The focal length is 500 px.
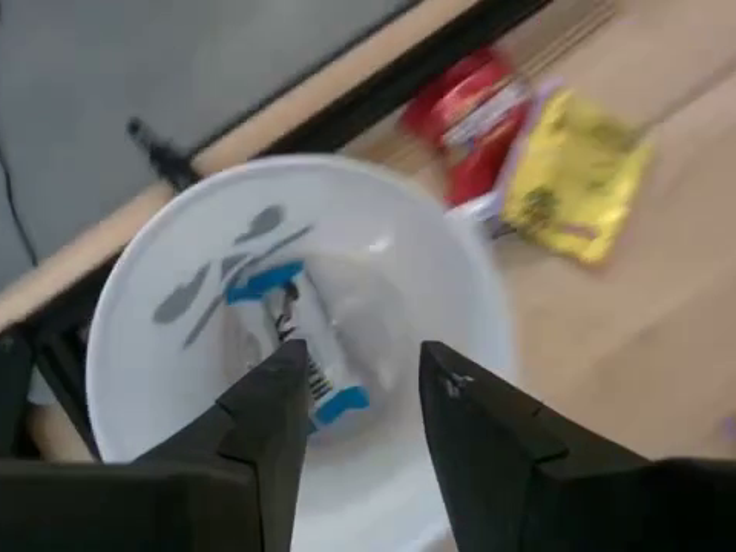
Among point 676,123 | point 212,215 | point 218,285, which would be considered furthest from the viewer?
point 676,123

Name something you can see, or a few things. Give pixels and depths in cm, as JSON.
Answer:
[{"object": "light-blue wrapped sweet", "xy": [308, 319], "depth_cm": 26.1}]

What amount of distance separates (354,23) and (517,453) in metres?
1.310

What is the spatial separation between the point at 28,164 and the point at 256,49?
0.629 meters

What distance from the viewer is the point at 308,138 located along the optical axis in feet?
0.929

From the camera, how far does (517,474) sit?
0.213 ft

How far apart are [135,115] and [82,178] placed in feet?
0.661

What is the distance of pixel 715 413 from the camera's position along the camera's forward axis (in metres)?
0.288

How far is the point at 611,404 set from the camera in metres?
0.286

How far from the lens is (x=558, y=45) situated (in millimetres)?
302

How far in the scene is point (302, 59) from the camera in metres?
1.196

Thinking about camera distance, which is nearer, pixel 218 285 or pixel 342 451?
pixel 218 285

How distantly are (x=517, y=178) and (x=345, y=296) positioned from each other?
0.113 m

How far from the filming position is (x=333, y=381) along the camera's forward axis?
0.240 m

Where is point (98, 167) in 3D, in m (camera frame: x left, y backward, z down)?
(0.655, -1.152, -0.263)

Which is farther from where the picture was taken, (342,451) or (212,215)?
(342,451)

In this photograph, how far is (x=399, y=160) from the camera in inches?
11.49

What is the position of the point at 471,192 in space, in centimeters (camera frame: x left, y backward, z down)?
(-5.7, -28.2, -4.6)
